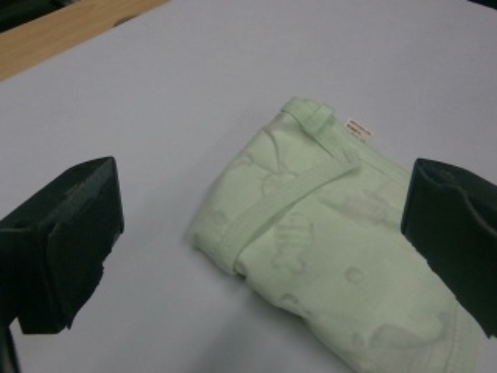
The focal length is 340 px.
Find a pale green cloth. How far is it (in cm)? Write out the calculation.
Pixel: (295, 226)
Edges: (238, 157), (476, 353)
Size in pixels = sqrt((476 - 238)^2 + (353 - 157)^2) = 308 px
Actual size ≈ 14.7 cm
Distance = focal length * actual size / size in pixels = 340 * 14.7 / 308 = 16.2 cm
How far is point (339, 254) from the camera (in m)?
0.164
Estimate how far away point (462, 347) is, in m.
0.144
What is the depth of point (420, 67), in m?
0.284
